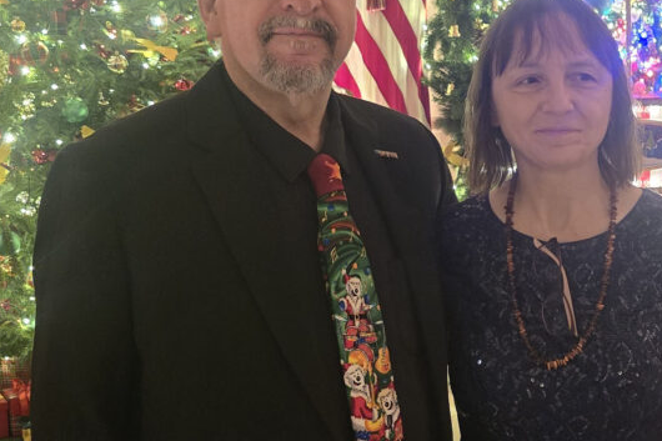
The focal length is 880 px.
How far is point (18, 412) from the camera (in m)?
4.012
